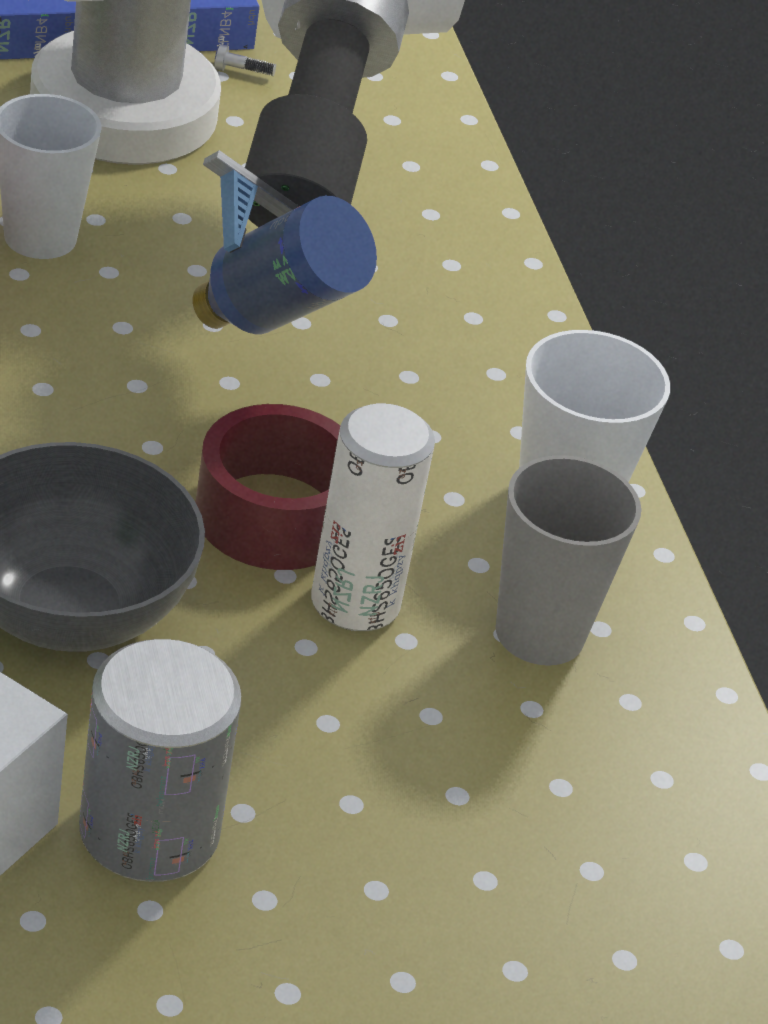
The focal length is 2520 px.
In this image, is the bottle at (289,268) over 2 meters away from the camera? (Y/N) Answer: N
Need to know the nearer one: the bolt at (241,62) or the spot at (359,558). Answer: the spot at (359,558)
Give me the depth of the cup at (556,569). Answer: 1.40 meters
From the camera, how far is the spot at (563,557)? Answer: 1.39 meters
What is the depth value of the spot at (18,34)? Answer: 1.84 meters
